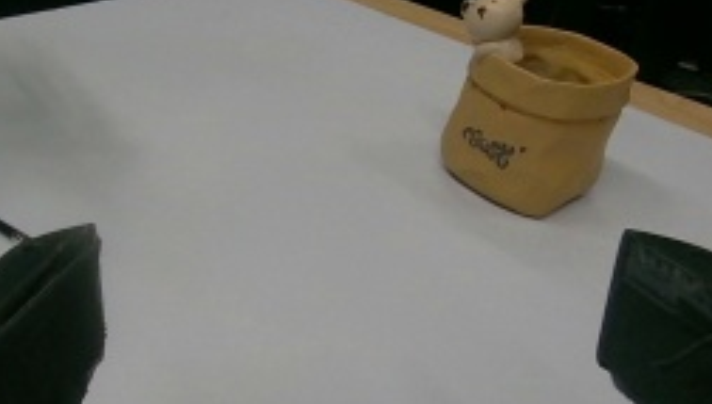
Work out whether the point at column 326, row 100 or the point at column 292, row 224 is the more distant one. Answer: The point at column 326, row 100 is the more distant one.
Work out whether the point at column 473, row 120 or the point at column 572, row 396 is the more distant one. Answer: The point at column 473, row 120 is the more distant one.
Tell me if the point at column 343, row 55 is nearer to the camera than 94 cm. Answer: Yes.
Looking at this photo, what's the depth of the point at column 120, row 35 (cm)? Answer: It's roughly 51.6 cm from the lens.
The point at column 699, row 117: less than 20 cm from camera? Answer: No.
